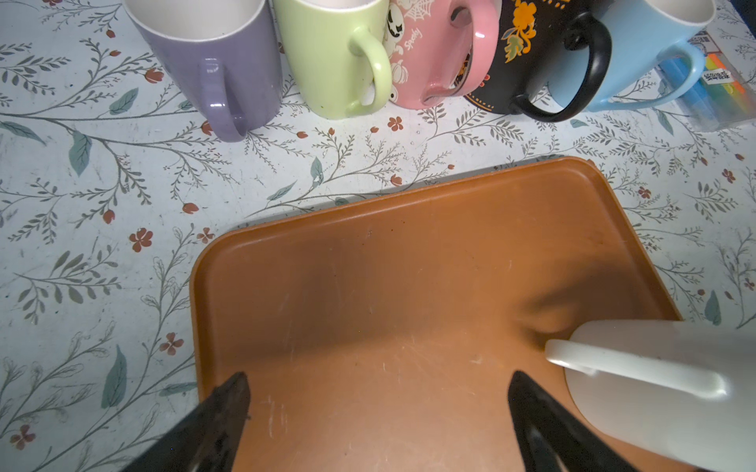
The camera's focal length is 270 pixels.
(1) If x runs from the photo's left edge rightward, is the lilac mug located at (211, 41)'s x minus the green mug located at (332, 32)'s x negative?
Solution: Yes
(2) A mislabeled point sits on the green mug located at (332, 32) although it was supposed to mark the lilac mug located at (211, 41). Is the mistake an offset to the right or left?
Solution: Right
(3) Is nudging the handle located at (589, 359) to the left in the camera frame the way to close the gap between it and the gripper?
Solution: Yes
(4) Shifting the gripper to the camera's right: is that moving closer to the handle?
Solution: Yes
